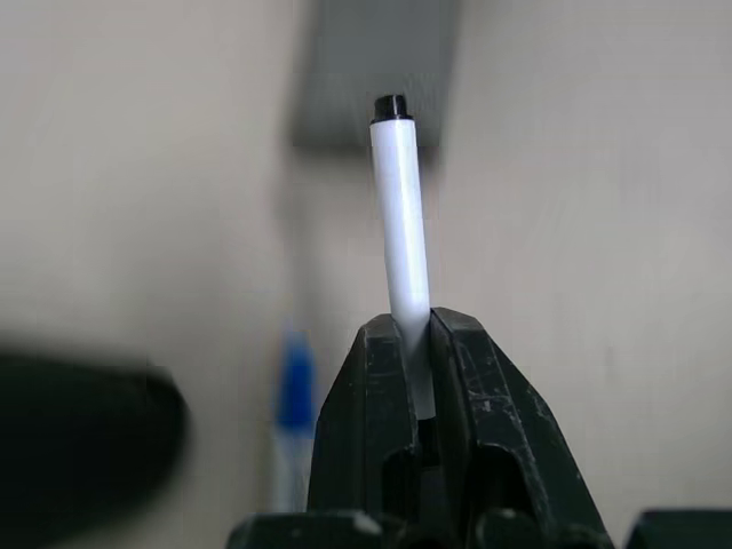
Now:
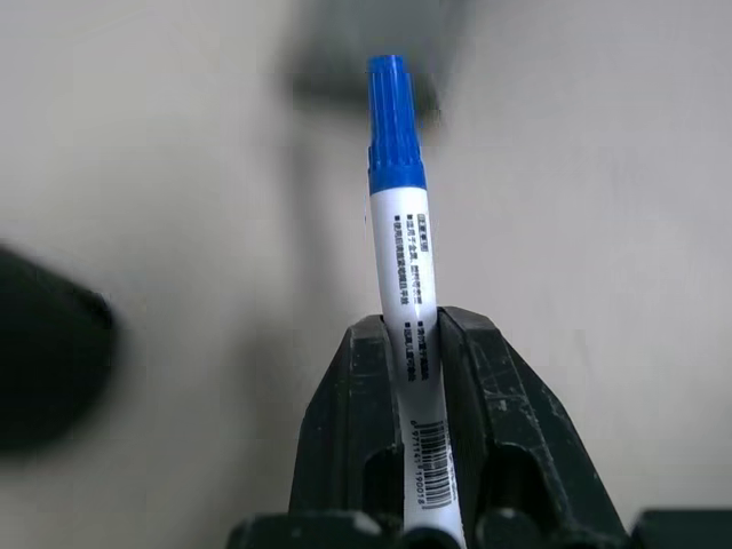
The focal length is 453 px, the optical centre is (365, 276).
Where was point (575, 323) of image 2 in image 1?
[612, 327]
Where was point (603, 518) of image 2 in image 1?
on the gripper
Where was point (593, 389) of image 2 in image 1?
[637, 389]
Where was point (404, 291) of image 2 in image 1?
moved
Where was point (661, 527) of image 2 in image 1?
on the gripper
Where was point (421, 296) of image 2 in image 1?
moved
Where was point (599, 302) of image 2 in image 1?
[634, 304]
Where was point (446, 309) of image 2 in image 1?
on the gripper
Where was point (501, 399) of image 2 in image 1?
on the gripper
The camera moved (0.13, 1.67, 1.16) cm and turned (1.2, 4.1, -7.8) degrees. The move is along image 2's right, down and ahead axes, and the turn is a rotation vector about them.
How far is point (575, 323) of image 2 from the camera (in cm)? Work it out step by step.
Same point in image 1: (612, 327)
Lens distortion: small
Without the rotation = (612, 327) rotated by (-1.2, -4.1, 7.8) degrees = (563, 365)
Shift in y = 365 - 323 = 42 px
Pixels from centre = 365 - 276 = 89 px
Depth = (focal length * move down - pixels from centre * move ahead) / shift = (453 * 1.67 - 89 * 1.16) / 42 = (756.51 - 103.24) / 42 = 653.27 / 42 = 15.6 cm
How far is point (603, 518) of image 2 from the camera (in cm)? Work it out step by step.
Same point in image 1: it moves with the camera, so can't triangulate
Estimated depth ~ 5.5 cm
